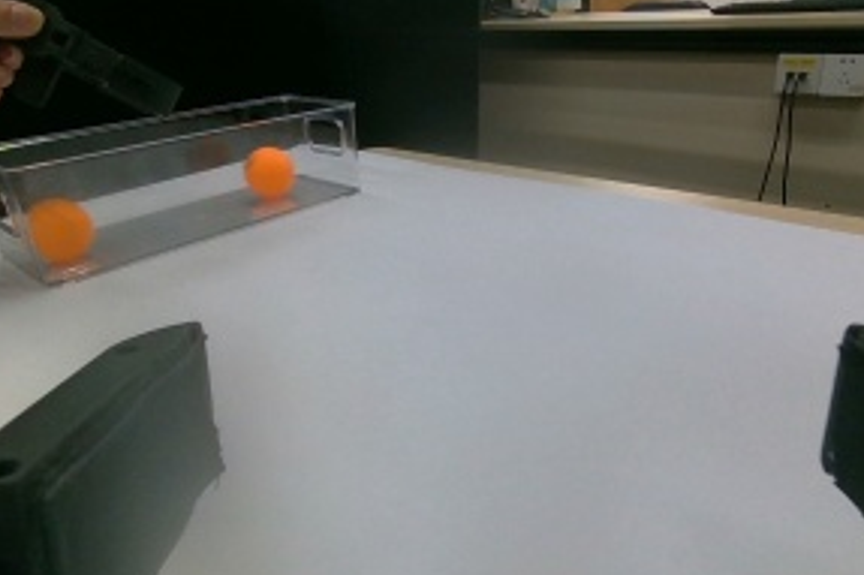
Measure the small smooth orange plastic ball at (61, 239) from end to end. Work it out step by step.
Physical span ≈ 3.8 cm
Opposite edges: (61, 200), (61, 263)
Apparent span = 263 − 200 = 63 px
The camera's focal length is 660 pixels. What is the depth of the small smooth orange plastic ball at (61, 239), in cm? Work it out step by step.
Distance from the camera = focal length × physical span ÷ apparent span = 660 × 3.8 ÷ 63 = 39.8 cm
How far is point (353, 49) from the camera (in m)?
1.076
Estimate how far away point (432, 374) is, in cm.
27.9
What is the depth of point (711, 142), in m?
1.520
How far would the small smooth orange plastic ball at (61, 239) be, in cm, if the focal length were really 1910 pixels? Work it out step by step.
Distance from the camera = focal length × physical span ÷ apparent span = 1910 × 3.8 ÷ 63 = 115.2 cm
